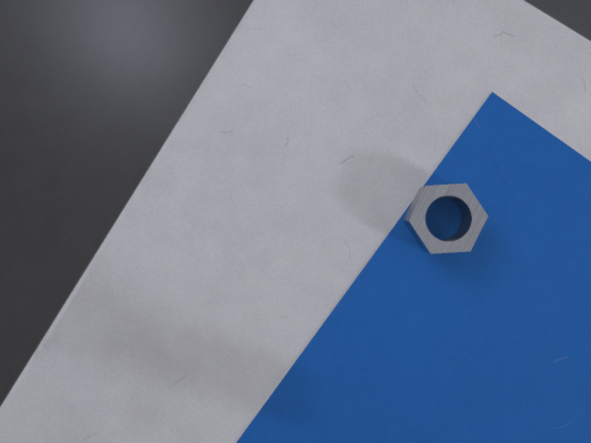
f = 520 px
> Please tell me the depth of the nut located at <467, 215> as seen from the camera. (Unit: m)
About 0.149 metres
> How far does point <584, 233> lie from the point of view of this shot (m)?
About 0.154 metres
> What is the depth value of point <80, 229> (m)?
About 0.954 metres
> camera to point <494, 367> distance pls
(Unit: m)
About 0.155 metres
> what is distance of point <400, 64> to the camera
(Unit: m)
About 0.156 metres
